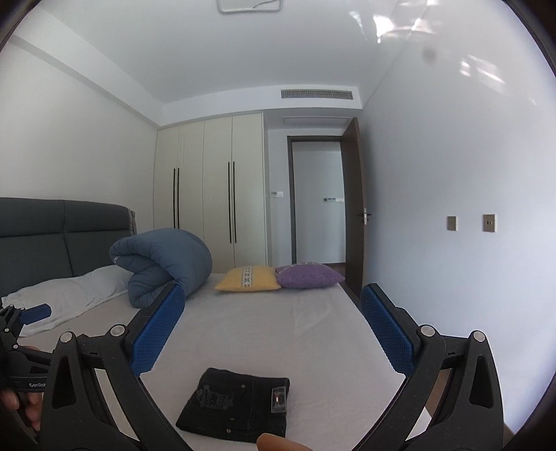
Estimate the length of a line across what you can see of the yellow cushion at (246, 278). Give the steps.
Actual size ≈ 42.4 cm
Endpoints: (221, 280), (275, 277)
Size in the image = sqrt((275 - 221)^2 + (280 - 277)^2) = 54 px
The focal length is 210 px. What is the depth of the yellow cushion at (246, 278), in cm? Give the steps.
Depth = focal length * actual size / size in the image = 210 * 42.4 / 54 = 164.9 cm
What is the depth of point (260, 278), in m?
1.56
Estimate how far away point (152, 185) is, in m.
3.03
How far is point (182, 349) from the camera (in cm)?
78.1
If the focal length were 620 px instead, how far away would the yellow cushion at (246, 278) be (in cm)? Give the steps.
Depth = focal length * actual size / size in the image = 620 * 42.4 / 54 = 486.8 cm
